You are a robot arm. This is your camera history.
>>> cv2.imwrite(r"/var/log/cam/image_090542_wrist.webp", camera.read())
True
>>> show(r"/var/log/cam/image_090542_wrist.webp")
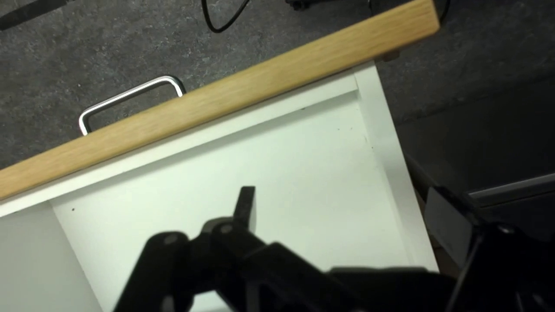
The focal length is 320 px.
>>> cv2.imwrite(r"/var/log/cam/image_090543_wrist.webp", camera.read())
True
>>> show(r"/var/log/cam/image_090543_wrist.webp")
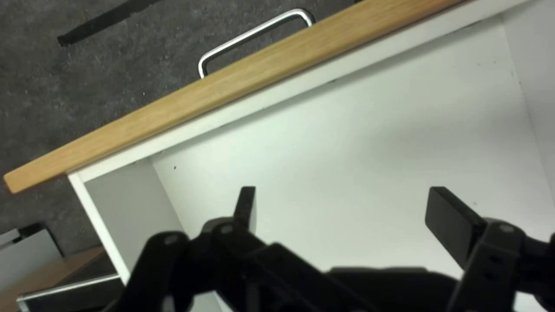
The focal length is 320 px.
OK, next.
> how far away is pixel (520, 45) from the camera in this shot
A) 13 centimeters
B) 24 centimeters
B) 24 centimeters
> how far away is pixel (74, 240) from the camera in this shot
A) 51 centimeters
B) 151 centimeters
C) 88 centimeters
B) 151 centimeters
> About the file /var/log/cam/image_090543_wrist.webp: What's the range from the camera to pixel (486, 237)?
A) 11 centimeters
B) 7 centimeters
A) 11 centimeters
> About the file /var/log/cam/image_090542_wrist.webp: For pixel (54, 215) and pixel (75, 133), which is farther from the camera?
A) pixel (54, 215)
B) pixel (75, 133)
B) pixel (75, 133)
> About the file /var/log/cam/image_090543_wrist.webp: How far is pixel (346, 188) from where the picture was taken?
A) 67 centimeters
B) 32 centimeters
B) 32 centimeters
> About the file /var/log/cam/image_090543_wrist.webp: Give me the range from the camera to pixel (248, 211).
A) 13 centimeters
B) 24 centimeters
A) 13 centimeters
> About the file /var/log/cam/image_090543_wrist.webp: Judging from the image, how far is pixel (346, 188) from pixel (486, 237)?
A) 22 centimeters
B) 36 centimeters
A) 22 centimeters
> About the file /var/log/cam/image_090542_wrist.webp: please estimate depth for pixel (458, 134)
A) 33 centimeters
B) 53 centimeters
B) 53 centimeters
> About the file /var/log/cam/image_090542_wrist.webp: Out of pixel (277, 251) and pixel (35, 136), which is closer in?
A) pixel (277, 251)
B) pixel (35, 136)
A) pixel (277, 251)
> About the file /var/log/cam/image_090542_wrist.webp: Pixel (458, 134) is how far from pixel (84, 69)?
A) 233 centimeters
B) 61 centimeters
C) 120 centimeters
C) 120 centimeters
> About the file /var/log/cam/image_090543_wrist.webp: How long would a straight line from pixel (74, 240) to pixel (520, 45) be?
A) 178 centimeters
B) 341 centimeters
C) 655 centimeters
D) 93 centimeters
A) 178 centimeters
